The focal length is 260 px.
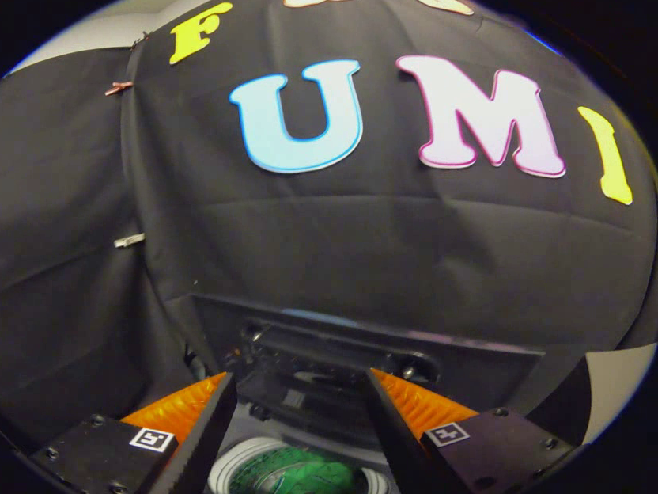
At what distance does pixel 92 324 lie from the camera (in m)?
0.530

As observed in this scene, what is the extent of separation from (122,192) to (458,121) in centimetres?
95.8

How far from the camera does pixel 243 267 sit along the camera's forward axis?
65.2cm

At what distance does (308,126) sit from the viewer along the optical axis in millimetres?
498

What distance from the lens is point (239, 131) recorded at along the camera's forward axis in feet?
1.774

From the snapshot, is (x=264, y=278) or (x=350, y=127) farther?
(x=264, y=278)

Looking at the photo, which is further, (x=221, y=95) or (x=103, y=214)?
(x=103, y=214)

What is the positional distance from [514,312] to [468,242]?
22.5 centimetres

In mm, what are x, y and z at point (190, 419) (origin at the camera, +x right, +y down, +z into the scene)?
(-57, 83, 74)

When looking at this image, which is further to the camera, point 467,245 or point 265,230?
point 265,230

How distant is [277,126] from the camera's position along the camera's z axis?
0.514 m

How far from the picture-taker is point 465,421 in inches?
2.62

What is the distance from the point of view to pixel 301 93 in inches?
18.70

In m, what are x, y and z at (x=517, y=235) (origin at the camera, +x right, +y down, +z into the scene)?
(0.392, -0.040, 0.431)

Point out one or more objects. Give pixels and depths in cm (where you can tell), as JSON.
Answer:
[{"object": "washing machine", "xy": [339, 363]}, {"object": "black cloth wall", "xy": [388, 237], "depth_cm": 52.1}, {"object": "green garment", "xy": [300, 483]}]

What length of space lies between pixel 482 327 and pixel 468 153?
1.395 ft

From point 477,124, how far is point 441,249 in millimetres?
311

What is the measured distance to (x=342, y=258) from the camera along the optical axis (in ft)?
1.847
